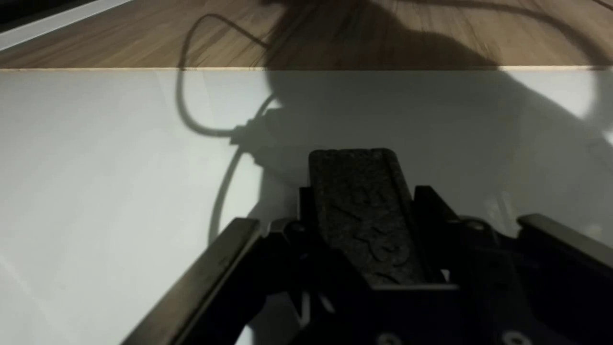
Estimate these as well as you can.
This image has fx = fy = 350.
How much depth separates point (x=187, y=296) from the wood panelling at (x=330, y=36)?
The gap is 16.5 in.
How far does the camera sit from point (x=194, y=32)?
Looks like 23.6 in.
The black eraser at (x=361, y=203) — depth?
Close to 6.4 in.
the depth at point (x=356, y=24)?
About 21.7 in.
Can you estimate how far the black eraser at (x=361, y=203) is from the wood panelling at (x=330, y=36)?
Just about 15.9 in.
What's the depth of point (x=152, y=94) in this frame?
Maybe 16.2 in.
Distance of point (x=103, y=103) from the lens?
It's roughly 16.0 in from the lens.
